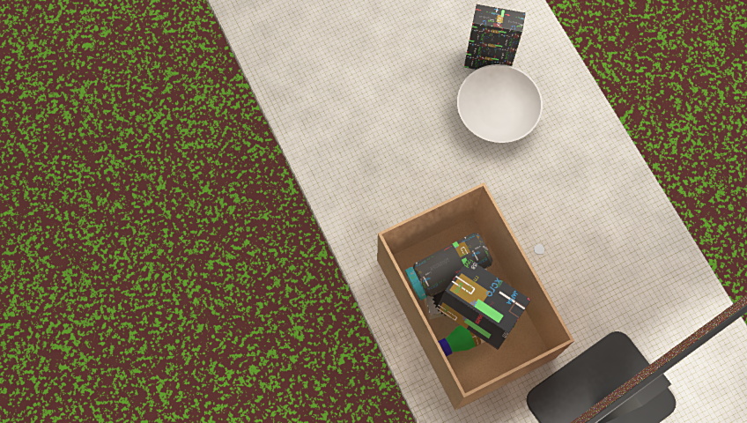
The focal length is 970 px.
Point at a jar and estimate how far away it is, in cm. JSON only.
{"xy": [447, 265], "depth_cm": 161.6}
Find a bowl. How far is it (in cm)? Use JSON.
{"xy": [499, 103], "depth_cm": 184.8}
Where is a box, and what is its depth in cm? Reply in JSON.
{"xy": [493, 37], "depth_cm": 174.4}
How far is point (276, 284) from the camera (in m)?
2.71
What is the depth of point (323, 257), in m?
2.73
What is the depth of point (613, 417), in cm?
155.7
